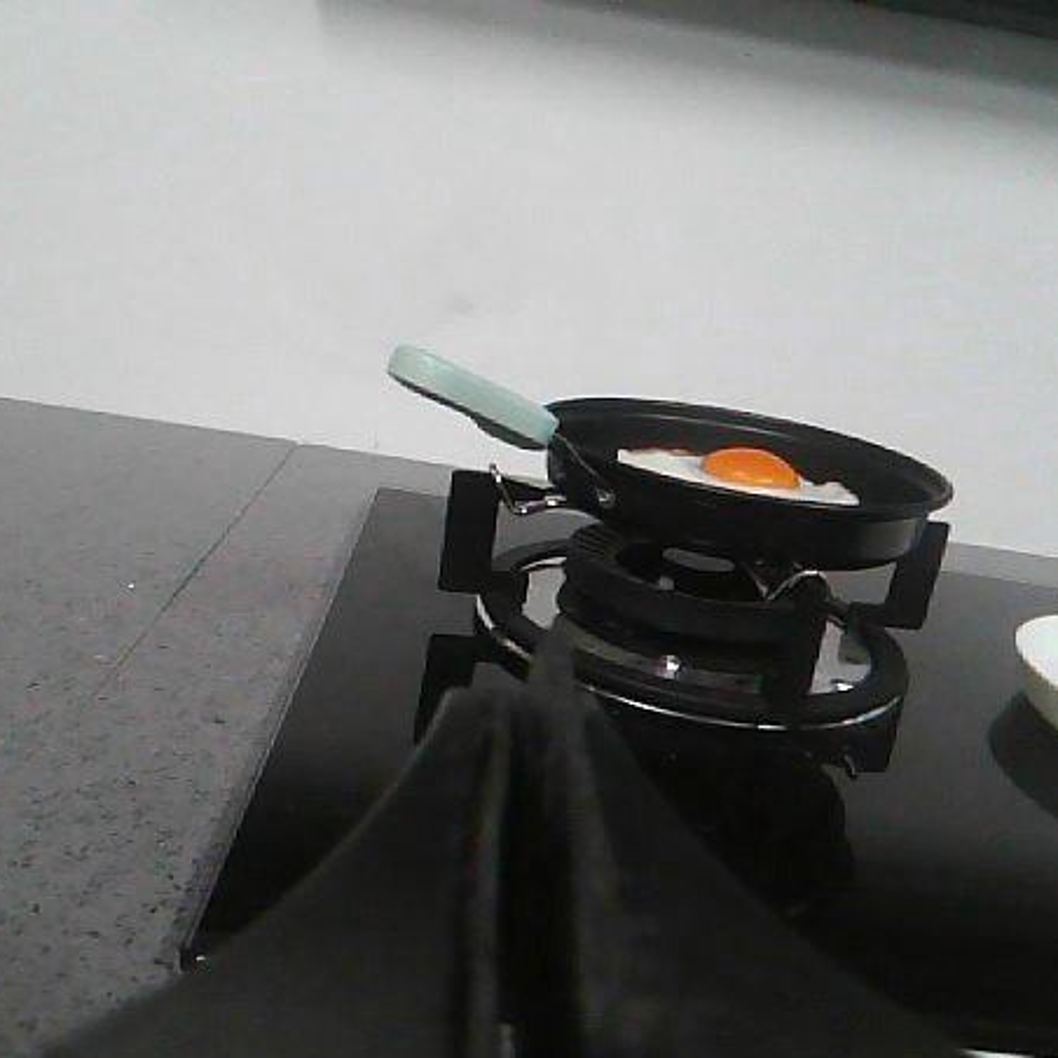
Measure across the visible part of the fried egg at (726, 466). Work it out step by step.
Real size ≈ 9.7 cm
Edge pixels: (624, 449), (843, 486)
Size in the image = √((843 − 624)² + (486 − 449)²) = 222 px
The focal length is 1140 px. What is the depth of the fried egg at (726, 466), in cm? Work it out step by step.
Distance = focal length × real size / size in the image = 1140 × 9.7 / 222 = 49.8 cm
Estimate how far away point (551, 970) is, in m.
0.084
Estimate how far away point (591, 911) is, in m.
0.080
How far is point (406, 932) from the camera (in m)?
0.073
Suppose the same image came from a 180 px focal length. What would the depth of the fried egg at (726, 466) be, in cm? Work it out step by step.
Distance = focal length × real size / size in the image = 180 × 9.7 / 222 = 7.9 cm
